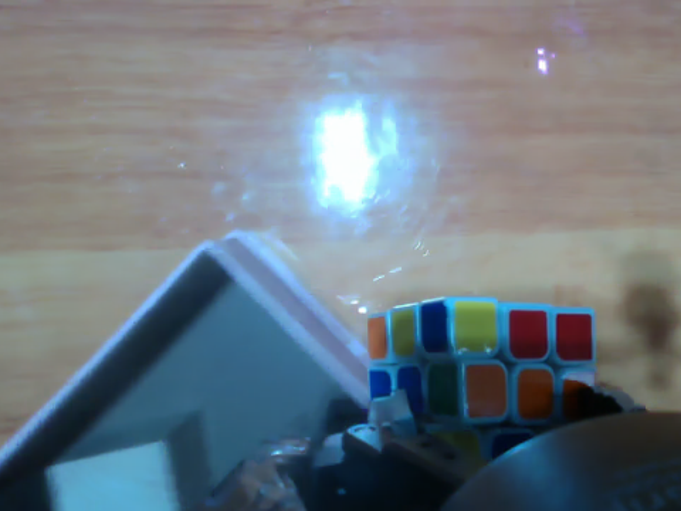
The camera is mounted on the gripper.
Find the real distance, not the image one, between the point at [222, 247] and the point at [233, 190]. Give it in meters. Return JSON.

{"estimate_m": 0.069}

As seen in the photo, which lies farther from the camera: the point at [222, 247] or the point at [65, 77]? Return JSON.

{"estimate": "point at [65, 77]"}

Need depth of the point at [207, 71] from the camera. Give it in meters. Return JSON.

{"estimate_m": 0.327}

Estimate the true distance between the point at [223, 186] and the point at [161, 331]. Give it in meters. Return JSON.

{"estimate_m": 0.077}

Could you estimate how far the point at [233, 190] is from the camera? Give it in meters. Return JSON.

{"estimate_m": 0.327}

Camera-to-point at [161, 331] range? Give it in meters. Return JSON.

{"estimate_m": 0.315}

